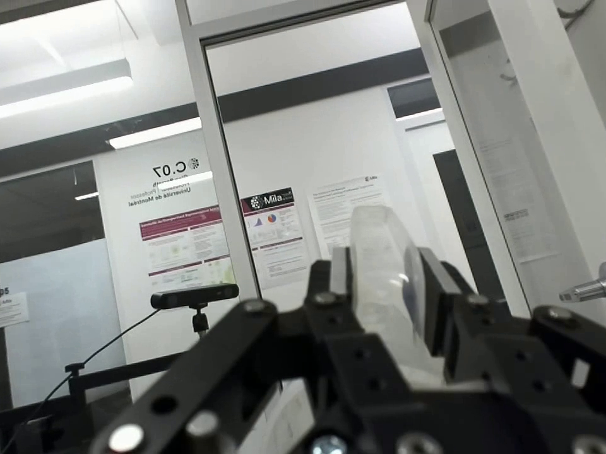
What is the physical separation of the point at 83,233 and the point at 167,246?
0.58m

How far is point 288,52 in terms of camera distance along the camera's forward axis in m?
2.61

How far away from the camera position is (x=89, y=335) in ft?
9.64

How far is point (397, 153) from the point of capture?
10.666 feet

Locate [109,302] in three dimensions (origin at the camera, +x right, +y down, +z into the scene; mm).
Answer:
(-1263, 493, 2989)

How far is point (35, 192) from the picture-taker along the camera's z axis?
3.05 meters

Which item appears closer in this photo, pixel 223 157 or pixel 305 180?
pixel 223 157

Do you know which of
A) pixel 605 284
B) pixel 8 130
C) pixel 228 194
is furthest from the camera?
pixel 8 130

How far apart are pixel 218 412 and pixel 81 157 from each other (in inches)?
128.97

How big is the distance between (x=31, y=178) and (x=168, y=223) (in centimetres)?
98.6

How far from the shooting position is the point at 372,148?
3247mm

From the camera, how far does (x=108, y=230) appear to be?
3017mm

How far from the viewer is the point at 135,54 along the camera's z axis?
292.8 cm

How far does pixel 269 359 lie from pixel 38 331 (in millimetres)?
3344

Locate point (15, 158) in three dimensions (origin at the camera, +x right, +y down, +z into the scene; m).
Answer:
(-1.878, -0.448, 2.976)

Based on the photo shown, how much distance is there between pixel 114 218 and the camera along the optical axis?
3.03 m
